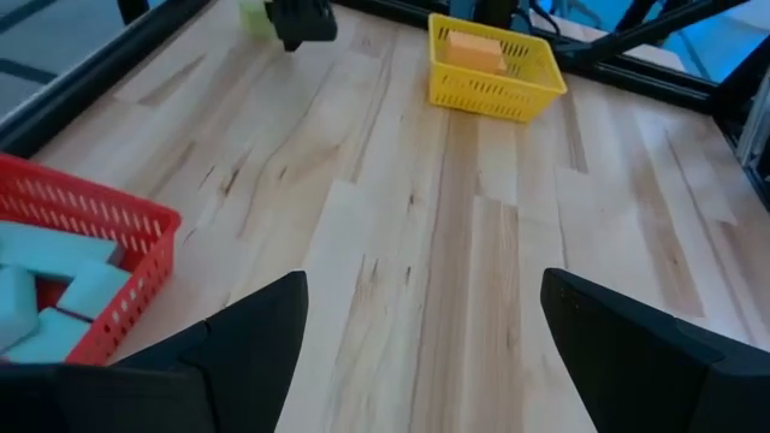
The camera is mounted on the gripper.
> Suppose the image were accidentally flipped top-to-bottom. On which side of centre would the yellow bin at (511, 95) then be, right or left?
right
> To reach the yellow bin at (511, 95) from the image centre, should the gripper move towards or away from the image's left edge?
away from
